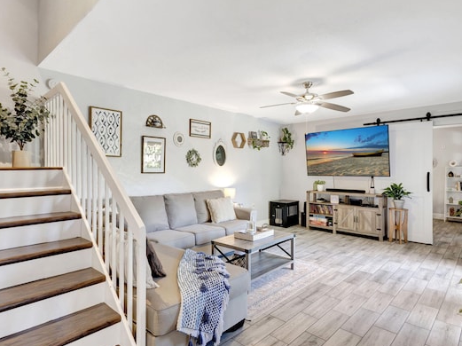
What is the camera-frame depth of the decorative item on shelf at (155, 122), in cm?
444.1
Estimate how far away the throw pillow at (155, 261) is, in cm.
226.2
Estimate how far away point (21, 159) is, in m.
2.760
